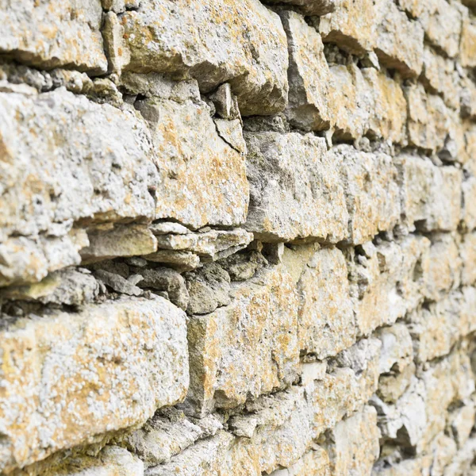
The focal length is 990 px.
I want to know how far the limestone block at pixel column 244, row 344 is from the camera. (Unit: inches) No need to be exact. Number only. 59
